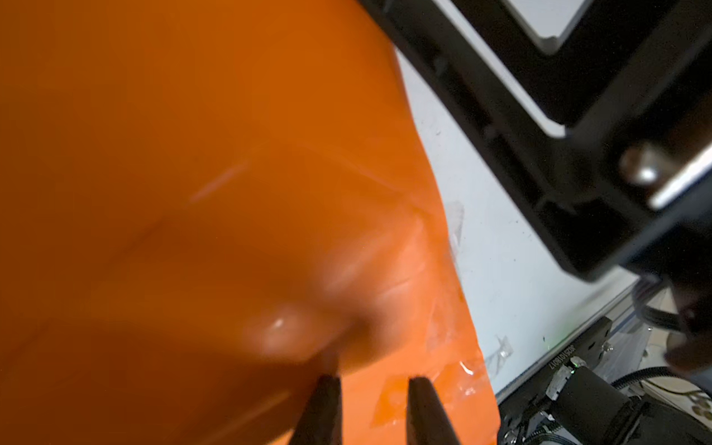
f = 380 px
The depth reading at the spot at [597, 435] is 364 mm.
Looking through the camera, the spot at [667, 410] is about 337 mm away.
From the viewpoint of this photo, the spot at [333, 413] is 86 mm away.
